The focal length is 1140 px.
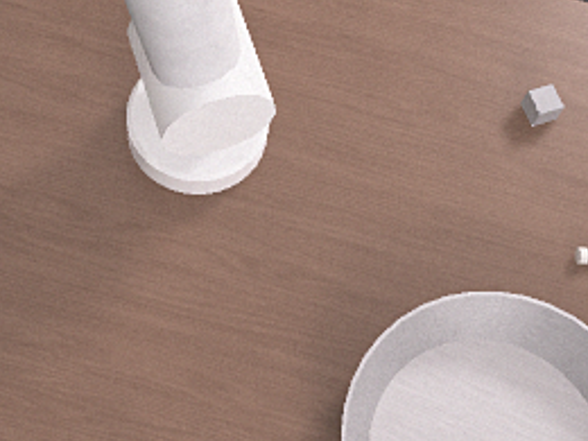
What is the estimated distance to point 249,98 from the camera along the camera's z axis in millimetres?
831

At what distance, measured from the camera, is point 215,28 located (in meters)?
0.760

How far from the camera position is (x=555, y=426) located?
0.907 meters

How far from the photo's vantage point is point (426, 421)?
0.897 meters

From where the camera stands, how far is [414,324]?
89.2 cm

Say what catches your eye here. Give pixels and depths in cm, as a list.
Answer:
- cube (541, 105): 99.0 cm

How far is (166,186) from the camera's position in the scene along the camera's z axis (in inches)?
37.21

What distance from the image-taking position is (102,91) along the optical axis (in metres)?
0.978

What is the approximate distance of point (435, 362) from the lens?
916mm
